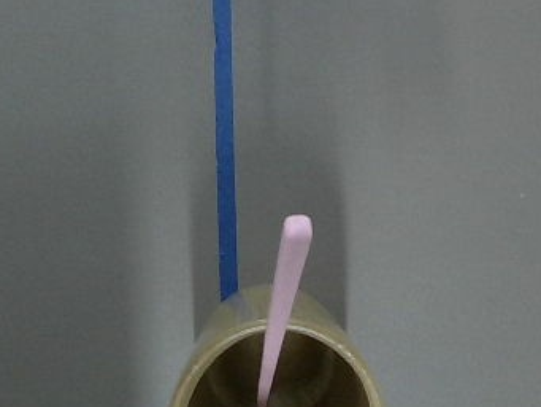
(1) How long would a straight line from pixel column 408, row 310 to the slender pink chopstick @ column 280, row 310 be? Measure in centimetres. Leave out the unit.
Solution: 18.4
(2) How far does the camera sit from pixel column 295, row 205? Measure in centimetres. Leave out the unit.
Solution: 40.7
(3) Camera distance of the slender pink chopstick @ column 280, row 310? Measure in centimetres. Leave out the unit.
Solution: 24.0
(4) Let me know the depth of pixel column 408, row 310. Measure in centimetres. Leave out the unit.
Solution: 40.7
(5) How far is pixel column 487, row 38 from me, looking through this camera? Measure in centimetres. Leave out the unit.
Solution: 40.6
